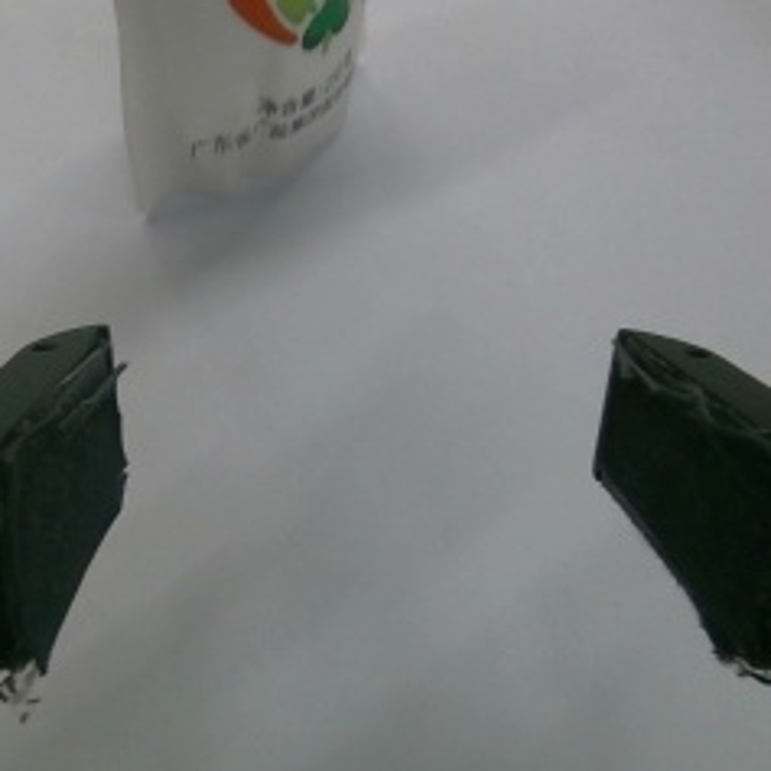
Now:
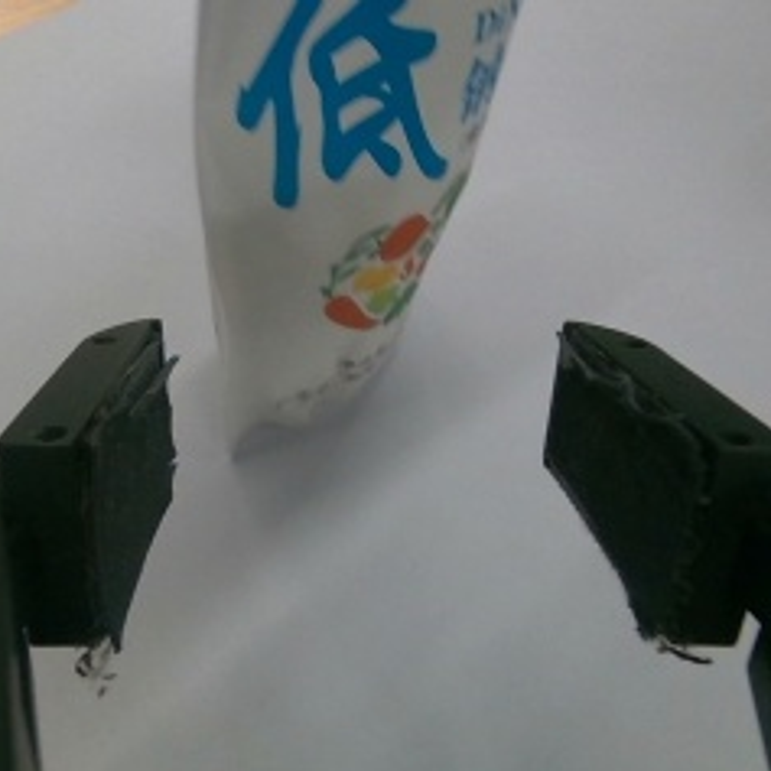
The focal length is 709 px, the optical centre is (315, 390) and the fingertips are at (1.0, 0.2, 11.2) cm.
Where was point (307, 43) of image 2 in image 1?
out of view
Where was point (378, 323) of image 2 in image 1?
[298, 41]
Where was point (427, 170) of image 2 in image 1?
out of view
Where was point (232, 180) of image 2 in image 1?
out of view
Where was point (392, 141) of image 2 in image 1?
out of view
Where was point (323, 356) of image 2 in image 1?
[239, 86]
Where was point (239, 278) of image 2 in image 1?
out of view
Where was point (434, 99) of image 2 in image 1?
out of view
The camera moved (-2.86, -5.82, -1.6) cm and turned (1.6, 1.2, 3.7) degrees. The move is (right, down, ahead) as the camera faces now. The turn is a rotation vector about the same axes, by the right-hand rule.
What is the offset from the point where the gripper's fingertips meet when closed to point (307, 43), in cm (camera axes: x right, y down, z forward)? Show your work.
In image 1: out of view, so can't triangulate
Depth: about 11.9 cm
Right of the camera = (x - centre x) * depth / focal length = (307 - 315) * 11.9 / 709 = -0.1 cm
Down from the camera = (y - centre y) * depth / focal length = (43 - 390) * 11.9 / 709 = -5.8 cm
Offset = (right, down, depth) - fingertips = (-0.1, -5.8, 11.9) - (1.0, 0.2, 11.2) = (-1.1, -6.0, 0.7) cm
Between the fingers? no
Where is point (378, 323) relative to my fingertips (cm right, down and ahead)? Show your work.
In image 1: (298, 41)
Lens distortion: small
With the camera's turn undone = (298, 41) rotated by (-1.6, -1.2, -3.7) degrees = (262, 67)
Disparity in y = 67 - 323 = -256 px
Pixels from centre = 67 - 390 = -323 px
Depth = (focal length * move down - pixels from centre * move ahead) / disparity = (709 * (-5.82) - (-323) * (-1.6)) / (-256) = (-4126.38 - 516.8) / (-256) = -4643.18 / (-256) = 18.1 cm
Right of the camera = (x - centre x) * depth / focal length = (378 - 315) * 18.1 / 709 = 1.6 cm
Down from the camera = (y - centre y) * depth / focal length = (323 - 390) * 18.1 / 709 = -1.7 cm
Offset = (right, down, depth) - fingertips = (1.6, -1.7, 18.1) - (1.0, 0.2, 11.2) = (0.6, -1.9, 6.9) cm
Between the fingers? no
